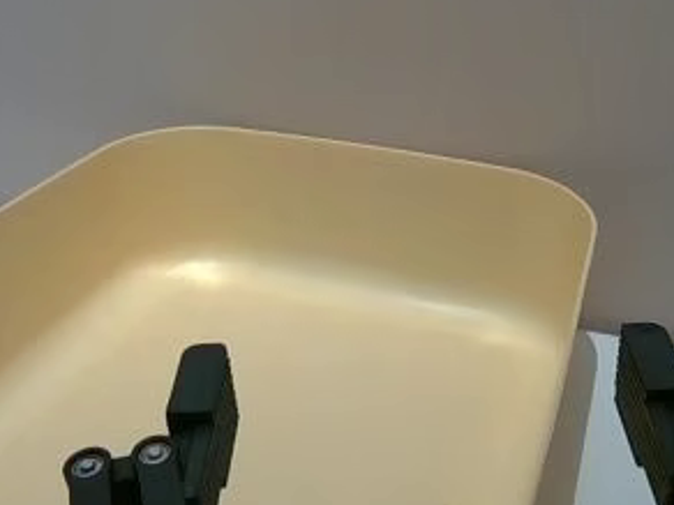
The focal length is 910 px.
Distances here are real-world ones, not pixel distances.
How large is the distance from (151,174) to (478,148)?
0.550 ft

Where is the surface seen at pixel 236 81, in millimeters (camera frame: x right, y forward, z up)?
(-50, 458, 87)

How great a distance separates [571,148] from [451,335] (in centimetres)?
10.7

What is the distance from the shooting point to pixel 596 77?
0.39 metres

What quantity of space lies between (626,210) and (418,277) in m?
0.11

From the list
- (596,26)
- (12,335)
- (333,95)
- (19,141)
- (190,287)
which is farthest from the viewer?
(19,141)

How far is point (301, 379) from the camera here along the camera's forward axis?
423 mm

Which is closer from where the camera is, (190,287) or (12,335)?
(12,335)

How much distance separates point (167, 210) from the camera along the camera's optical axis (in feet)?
1.58

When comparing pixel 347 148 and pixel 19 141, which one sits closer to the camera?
pixel 347 148

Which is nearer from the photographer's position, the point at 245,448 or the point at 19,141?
the point at 245,448

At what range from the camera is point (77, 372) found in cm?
42.6

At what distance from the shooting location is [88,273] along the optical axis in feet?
1.48

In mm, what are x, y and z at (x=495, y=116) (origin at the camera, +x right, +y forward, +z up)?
(74, 415, 63)

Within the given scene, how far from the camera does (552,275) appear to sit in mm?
418

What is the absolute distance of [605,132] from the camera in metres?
0.40

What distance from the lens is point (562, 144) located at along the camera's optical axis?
0.41 metres

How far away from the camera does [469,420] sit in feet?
1.29

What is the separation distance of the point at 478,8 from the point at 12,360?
0.26 metres

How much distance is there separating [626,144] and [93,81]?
0.918 feet

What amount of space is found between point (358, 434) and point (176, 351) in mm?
102

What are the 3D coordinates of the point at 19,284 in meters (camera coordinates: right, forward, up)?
(-0.139, 0.412, -0.013)

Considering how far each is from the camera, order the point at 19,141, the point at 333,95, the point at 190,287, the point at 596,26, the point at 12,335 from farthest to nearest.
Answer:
the point at 19,141 > the point at 190,287 > the point at 333,95 > the point at 12,335 > the point at 596,26
